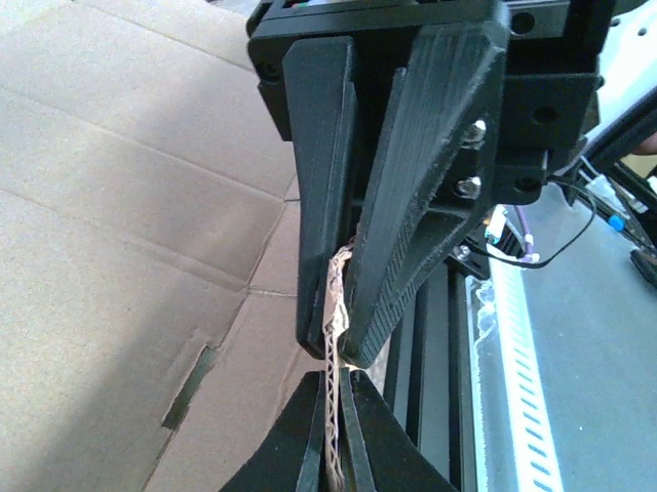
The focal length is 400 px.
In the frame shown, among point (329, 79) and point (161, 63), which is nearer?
point (329, 79)

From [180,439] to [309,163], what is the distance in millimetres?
125

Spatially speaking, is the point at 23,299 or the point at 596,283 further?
the point at 596,283

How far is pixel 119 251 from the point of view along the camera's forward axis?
0.631 ft

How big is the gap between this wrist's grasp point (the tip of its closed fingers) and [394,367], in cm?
15.3

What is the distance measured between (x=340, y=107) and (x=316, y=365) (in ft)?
0.479

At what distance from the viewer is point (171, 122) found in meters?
0.268

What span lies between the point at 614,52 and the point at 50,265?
0.371m

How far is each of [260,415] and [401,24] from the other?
0.159 metres

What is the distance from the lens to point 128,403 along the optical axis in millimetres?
154

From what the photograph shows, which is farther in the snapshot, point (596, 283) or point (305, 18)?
point (596, 283)

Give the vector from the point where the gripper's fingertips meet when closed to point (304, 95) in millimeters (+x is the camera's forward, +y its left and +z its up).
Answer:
(6, 8, 74)

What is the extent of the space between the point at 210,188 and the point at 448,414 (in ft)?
0.650

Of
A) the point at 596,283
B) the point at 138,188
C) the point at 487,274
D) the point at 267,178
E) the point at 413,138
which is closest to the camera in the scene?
the point at 413,138

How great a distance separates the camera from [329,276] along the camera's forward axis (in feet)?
0.299

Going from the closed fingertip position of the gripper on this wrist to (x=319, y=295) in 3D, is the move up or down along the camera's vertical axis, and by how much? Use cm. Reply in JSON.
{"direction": "up", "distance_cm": 2.4}

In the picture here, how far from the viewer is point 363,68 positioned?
110 mm

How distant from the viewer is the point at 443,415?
23.3 centimetres

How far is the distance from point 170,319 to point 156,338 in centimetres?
1.2

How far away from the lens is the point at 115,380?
0.157m

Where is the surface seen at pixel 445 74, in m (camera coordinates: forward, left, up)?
(0.087, -0.024, 0.038)

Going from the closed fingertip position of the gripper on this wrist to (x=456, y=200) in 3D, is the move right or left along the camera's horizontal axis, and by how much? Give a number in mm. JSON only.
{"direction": "right", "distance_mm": 37}

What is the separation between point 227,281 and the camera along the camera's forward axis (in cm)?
21.5

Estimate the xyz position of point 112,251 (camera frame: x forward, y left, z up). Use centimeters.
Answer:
(19.0, 10.5, -0.1)

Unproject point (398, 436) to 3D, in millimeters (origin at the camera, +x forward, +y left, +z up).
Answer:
(62, -10, -29)

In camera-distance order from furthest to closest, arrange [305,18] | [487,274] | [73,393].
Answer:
[487,274]
[73,393]
[305,18]

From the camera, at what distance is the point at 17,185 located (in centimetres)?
18.6
